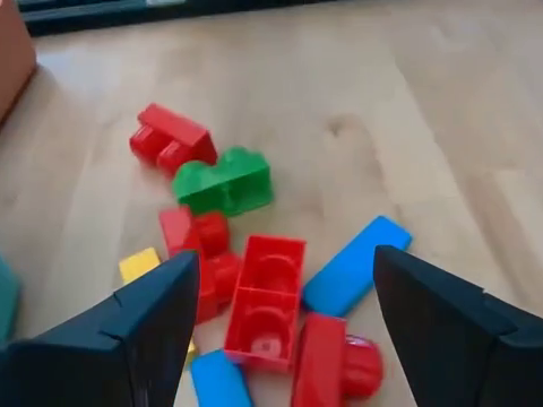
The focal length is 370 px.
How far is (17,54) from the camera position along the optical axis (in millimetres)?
347

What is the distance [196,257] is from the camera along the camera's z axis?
0.327 ft

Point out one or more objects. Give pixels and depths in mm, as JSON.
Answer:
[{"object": "two-stud red brick", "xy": [265, 300], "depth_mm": 179}, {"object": "green brick", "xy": [222, 180], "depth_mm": 233}, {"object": "blue bar", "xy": [355, 266], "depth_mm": 210}]

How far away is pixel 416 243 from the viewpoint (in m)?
0.233

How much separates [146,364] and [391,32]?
409mm

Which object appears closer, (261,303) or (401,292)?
(401,292)

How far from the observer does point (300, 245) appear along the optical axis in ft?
0.635

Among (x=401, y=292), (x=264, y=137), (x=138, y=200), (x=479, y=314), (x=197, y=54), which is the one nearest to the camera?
(x=479, y=314)

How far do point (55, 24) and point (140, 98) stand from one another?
201 millimetres

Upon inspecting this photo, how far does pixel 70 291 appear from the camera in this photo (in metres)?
0.223

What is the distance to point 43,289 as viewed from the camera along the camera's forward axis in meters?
0.225

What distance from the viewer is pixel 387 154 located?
281mm

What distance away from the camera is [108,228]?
252mm

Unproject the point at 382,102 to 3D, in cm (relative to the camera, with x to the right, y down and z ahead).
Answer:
(9.4, -8.6, 31.8)

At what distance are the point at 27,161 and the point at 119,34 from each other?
0.207 metres

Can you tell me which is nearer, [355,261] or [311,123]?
[355,261]

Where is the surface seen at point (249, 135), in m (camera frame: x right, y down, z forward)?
(-0.019, -0.056, 0.302)

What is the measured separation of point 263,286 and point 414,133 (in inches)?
7.14
